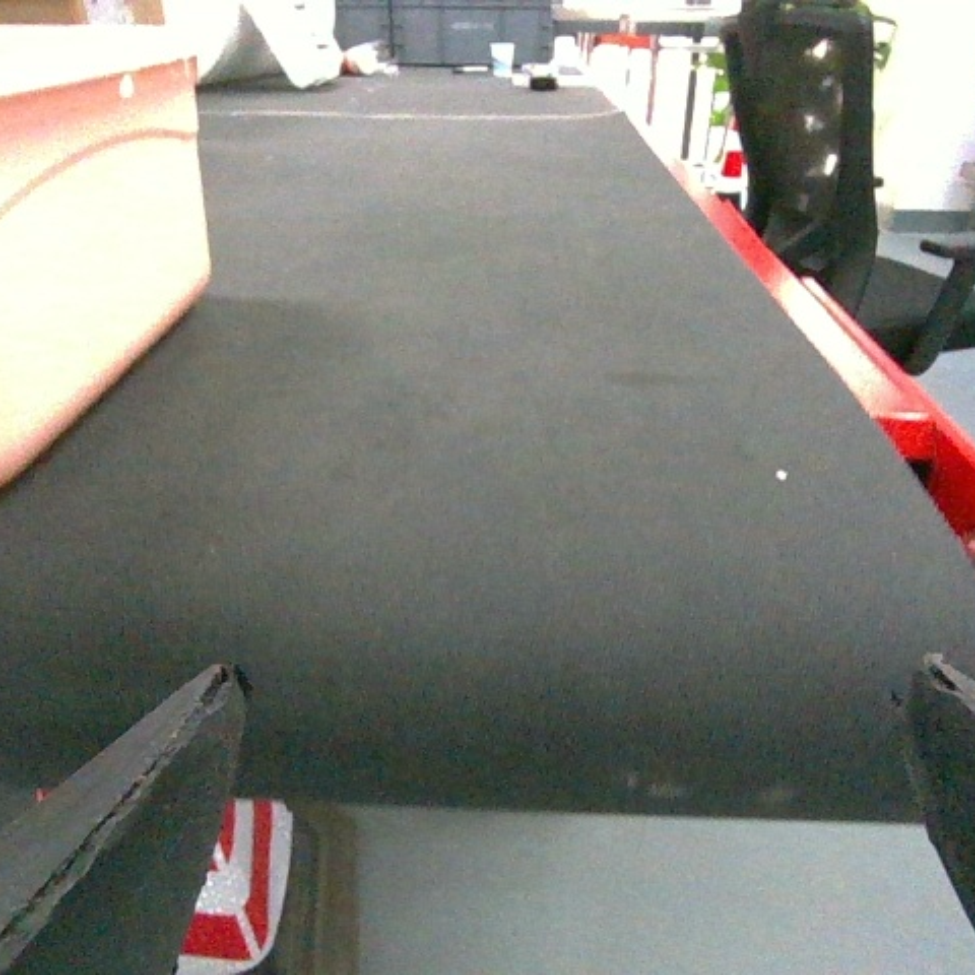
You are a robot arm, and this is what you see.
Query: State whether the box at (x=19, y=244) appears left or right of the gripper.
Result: left
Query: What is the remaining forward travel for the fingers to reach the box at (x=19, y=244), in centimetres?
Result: 21.3 cm
